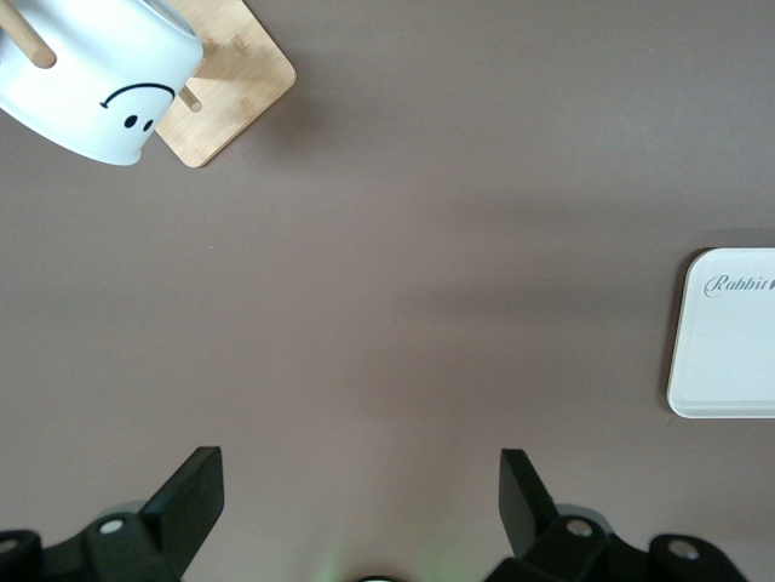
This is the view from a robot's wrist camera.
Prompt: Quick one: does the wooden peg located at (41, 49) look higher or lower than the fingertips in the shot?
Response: Higher

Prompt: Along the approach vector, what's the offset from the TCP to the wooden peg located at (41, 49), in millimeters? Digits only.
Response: 47

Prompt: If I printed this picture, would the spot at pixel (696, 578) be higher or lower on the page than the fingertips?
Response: Lower

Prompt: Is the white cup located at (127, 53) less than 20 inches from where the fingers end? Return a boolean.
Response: True

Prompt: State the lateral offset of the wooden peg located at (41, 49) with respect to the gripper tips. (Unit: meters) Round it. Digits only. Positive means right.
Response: -0.14

